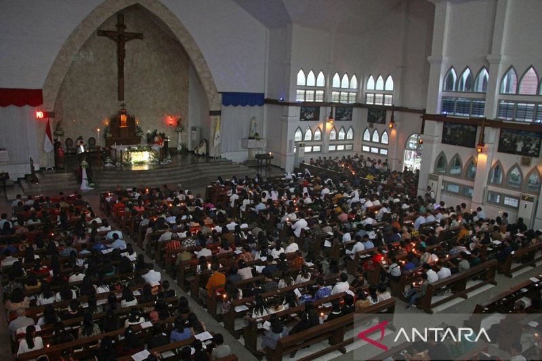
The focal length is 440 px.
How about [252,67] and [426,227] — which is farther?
[252,67]

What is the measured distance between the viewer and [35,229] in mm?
13898

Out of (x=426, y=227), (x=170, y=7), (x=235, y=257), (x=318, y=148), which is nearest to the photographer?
(x=235, y=257)

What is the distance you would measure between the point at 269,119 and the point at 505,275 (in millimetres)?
18390

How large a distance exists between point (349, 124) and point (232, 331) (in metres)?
22.9

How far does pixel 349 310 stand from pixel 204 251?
4540 millimetres

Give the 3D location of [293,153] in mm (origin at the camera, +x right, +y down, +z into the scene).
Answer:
(1390, -1710, 27984)

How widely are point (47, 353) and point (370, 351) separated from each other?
6161 mm

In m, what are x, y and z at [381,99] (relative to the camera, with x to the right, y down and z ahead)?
(7.25, -5.31, 29.22)

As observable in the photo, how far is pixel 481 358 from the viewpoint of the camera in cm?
689

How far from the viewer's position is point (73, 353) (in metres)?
7.96

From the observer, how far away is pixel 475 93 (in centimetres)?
1922

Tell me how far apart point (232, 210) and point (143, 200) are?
3.48m

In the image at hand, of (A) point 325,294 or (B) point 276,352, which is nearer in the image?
(B) point 276,352

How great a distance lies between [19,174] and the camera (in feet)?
70.9

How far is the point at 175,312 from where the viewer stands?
1022cm

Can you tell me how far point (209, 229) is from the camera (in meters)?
14.2

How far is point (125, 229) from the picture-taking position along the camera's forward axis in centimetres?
1574

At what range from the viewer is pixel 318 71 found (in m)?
28.3

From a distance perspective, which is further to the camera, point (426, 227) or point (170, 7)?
point (170, 7)

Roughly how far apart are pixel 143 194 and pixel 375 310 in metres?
10.9

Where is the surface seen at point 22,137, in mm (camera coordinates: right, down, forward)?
(-12046, -2098, 21453)

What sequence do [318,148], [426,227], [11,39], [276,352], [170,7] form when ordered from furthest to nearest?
[318,148]
[170,7]
[11,39]
[426,227]
[276,352]
